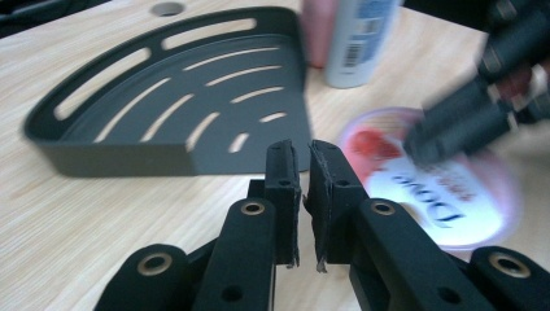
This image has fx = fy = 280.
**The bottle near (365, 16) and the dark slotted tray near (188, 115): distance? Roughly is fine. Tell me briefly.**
roughly 18 cm

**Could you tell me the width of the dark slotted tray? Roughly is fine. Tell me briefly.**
About 23 cm.

